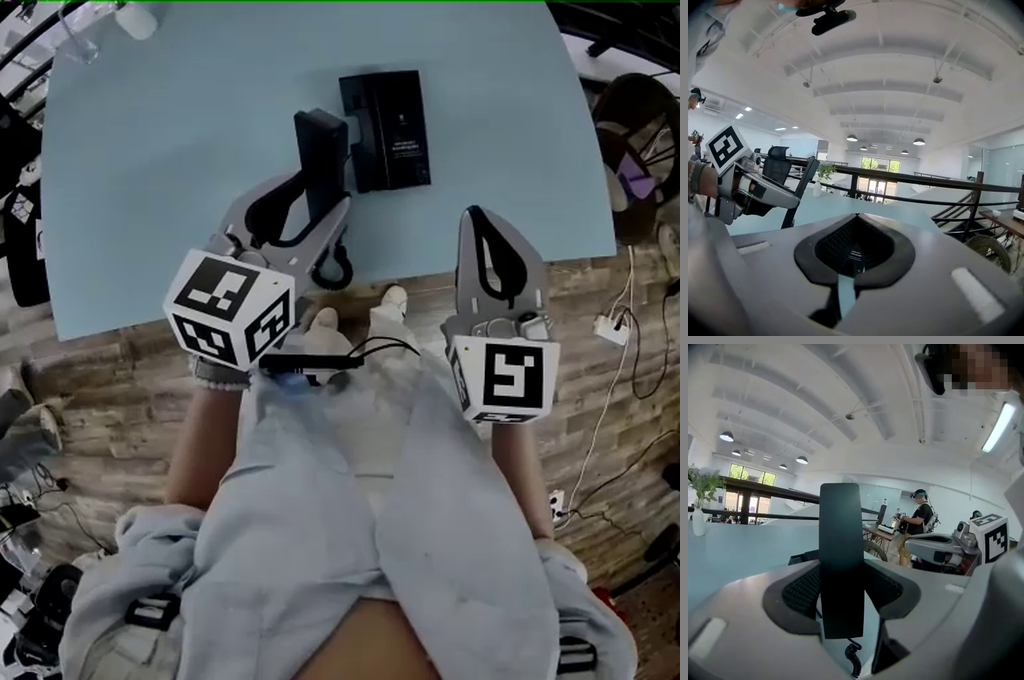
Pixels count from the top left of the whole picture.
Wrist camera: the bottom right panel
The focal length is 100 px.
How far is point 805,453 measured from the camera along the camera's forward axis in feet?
15.034

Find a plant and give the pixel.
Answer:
(699, 516)

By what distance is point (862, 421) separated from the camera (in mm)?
2497

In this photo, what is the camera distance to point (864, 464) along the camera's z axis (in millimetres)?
3381

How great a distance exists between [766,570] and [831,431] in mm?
4558

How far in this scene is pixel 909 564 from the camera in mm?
2307

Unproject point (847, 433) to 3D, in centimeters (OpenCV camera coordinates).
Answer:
(-22.3, -301.8, 318.7)

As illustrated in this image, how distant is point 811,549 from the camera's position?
1.554ft

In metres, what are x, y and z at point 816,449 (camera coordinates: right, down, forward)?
(-1.950, -3.315, 4.406)

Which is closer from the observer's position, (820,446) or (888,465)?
(888,465)

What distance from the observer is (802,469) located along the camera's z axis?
5358mm

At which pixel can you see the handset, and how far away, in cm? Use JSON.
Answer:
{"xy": [841, 560], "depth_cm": 9.0}

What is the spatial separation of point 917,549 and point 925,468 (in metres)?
3.154

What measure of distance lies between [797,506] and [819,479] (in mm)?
2372

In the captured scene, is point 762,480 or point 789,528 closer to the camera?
point 789,528

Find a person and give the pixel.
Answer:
(918, 516)

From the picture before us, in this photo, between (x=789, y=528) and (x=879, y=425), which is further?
(x=879, y=425)

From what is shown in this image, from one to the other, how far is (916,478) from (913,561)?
7.139 ft

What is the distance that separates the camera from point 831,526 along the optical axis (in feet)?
0.311

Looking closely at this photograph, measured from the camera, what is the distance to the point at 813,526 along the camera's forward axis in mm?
850
